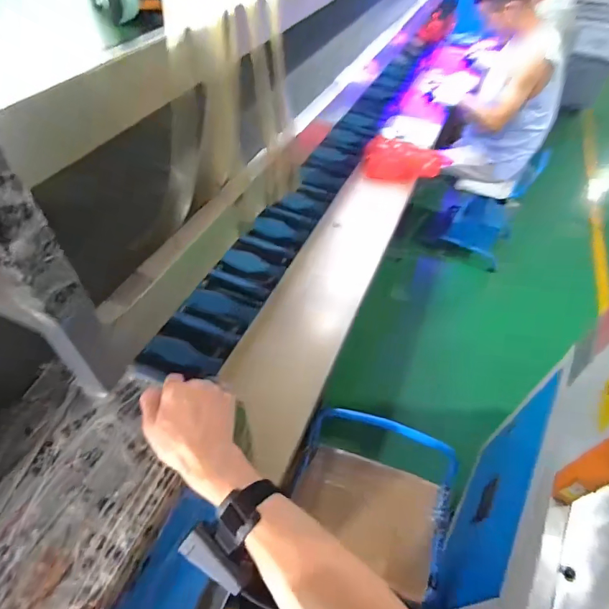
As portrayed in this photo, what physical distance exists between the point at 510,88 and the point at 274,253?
1345mm

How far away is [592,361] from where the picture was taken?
83.7 cm

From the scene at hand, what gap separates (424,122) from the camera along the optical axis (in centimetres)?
191.1

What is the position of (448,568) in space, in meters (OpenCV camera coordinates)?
(0.382, 0.701, 1.065)

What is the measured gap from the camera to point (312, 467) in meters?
1.010

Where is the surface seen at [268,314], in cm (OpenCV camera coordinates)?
(-9.4, 2.7, 105.7)

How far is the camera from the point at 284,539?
0.337 m

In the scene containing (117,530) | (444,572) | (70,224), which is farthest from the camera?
(444,572)

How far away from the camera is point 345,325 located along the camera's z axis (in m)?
1.041

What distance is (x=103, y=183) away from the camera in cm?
60.2

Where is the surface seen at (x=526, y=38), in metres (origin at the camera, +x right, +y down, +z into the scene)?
(0.979, -1.176, 1.774)

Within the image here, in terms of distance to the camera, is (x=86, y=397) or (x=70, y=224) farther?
(x=70, y=224)

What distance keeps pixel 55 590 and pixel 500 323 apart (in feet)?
4.796

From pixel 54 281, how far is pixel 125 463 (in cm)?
20.5

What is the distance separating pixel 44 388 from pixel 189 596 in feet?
1.289

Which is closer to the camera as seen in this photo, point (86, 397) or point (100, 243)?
point (86, 397)

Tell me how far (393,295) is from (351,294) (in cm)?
96.9

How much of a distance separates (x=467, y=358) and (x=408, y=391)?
26.7 cm

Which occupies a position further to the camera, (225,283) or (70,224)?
(225,283)

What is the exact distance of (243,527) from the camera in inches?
13.69

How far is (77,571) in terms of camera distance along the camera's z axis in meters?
0.358

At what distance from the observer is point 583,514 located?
2.471ft

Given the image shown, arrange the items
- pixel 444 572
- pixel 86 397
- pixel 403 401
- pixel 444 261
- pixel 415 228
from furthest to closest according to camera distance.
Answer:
pixel 415 228 → pixel 444 261 → pixel 403 401 → pixel 444 572 → pixel 86 397
